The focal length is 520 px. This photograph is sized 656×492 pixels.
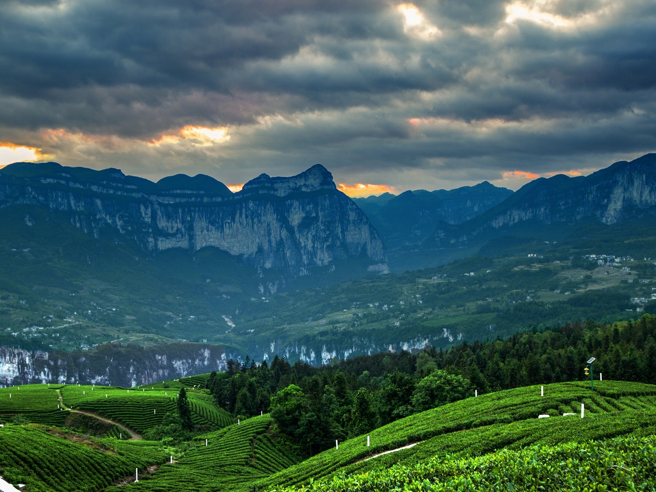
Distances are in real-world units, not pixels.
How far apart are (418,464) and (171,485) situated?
149 feet

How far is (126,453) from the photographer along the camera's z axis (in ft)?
217

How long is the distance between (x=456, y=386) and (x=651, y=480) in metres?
64.3

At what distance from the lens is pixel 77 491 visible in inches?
1922

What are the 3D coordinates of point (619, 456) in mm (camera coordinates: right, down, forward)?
(8278, 6278, 16031)

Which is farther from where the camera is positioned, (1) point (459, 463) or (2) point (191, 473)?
(2) point (191, 473)

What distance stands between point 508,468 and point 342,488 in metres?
4.91

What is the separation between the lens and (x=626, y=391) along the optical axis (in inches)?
2254

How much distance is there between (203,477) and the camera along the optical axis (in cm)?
6001

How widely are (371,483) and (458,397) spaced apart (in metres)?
63.0

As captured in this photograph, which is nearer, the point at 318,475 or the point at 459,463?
the point at 459,463

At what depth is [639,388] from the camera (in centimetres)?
5976

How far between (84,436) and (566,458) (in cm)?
7252

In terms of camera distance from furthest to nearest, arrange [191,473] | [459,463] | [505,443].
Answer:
[191,473] > [505,443] > [459,463]

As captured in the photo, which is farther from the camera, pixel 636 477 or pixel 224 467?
pixel 224 467

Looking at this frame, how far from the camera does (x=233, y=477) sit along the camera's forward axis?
61.9m

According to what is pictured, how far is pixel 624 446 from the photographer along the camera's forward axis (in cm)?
1793

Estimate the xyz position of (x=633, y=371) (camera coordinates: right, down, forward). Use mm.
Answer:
(45154, 19802, 84462)

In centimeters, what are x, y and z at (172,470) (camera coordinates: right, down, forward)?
(-2050, 2940, 6274)

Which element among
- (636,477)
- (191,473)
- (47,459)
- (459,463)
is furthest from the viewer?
(191,473)

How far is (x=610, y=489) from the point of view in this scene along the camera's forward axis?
13716mm

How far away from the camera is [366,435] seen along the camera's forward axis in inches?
2233

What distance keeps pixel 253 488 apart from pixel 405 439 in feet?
44.1
